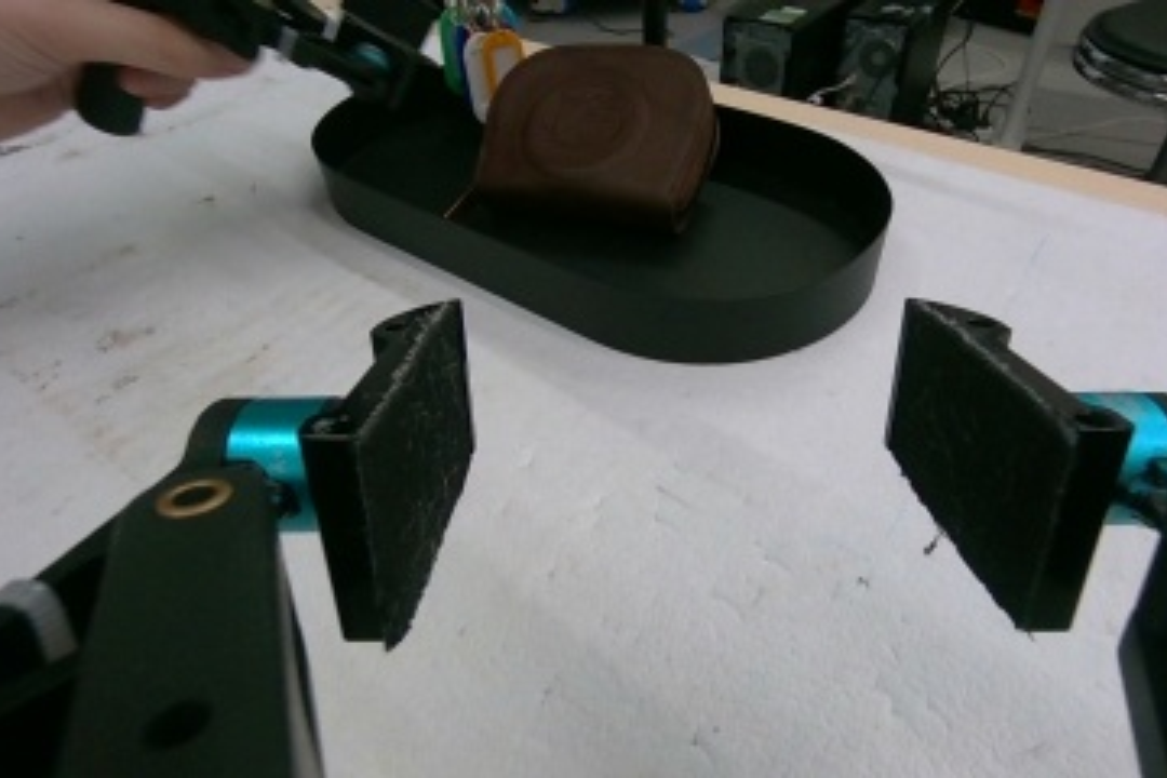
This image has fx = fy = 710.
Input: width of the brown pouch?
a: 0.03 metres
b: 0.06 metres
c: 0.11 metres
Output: c: 0.11 metres
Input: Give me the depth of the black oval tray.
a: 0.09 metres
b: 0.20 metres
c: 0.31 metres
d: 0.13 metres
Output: c: 0.31 metres
